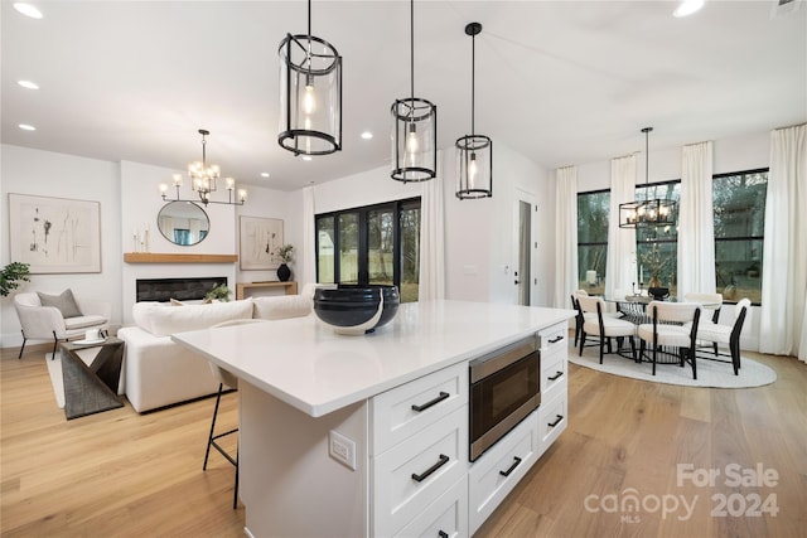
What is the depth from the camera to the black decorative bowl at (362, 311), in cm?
149.6
